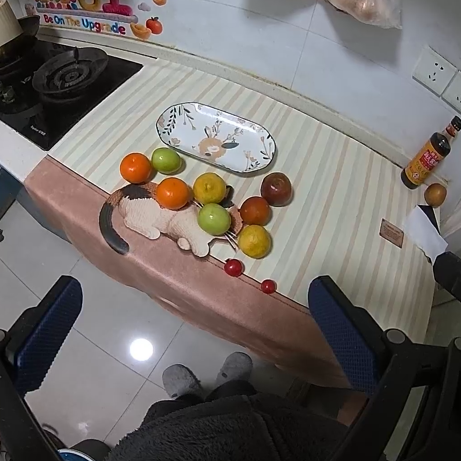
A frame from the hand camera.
Question: Is the dark red apple located at (276, 188) or the oval patterned plate located at (213, 135) bigger in real life?
Answer: The oval patterned plate

Question: Across the image, toward the gas stove located at (2, 90), which way does the dark red apple located at (276, 188) need to go? Left or right?
Answer: Left

Question: Toward the lemon located at (255, 241), how far does the oval patterned plate located at (213, 135) need to go in each camera direction: left/right, up/down, forward/back? (in inches)
Answer: Right 2.4 inches; down 8.6 inches; back 6.7 inches

Question: The lemon located at (255, 241) is fixed in place. Closer to the camera or farther from it: which way does the gas stove located at (2, 90) have to go to reach it?
Answer: Closer

